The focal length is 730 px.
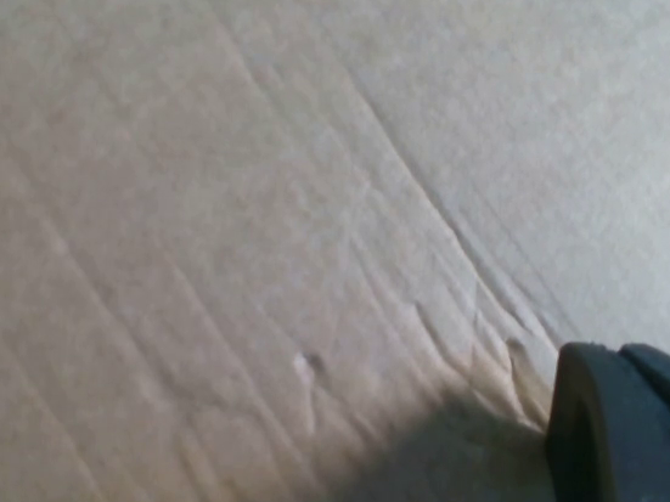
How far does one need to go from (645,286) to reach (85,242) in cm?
9.1

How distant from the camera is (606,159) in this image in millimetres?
130

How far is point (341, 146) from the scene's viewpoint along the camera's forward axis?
118mm

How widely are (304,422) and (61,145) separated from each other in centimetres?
5.4

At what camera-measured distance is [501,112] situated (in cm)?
12.7

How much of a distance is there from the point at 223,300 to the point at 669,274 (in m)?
0.077

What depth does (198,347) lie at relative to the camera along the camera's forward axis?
107mm

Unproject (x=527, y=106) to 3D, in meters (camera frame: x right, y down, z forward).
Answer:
(0.033, -0.025, 0.129)

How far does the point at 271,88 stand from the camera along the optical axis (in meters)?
0.116

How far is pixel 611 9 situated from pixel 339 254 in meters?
0.071

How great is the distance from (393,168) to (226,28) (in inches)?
1.36

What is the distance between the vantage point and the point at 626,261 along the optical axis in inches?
5.00

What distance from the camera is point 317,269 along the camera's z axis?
0.373 feet

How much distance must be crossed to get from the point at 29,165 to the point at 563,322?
0.281 ft

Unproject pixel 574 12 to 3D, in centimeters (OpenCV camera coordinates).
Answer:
(4.4, -4.3, 13.6)

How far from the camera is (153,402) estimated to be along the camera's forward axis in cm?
10.5

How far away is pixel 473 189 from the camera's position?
122mm

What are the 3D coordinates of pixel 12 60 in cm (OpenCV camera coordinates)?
(-4.6, -2.8, 10.6)
